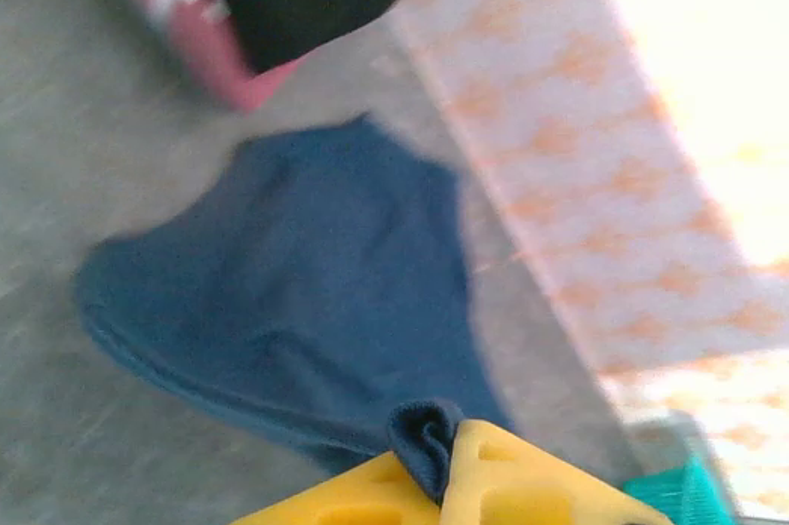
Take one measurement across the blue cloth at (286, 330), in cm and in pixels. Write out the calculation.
Actual size ≈ 24.7 cm
Opposite edges: (243, 143), (316, 461)
Size in the image = √((316 − 243)² + (461 − 143)²) = 326 px
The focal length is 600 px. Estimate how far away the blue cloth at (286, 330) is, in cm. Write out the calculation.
Depth = focal length × actual size / size in the image = 600 × 24.7 / 326 = 45.5 cm
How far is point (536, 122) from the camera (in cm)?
63.0
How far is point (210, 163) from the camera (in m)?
0.423
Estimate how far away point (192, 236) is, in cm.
40.2
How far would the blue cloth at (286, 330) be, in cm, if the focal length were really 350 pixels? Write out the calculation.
Depth = focal length × actual size / size in the image = 350 × 24.7 / 326 = 26.5 cm
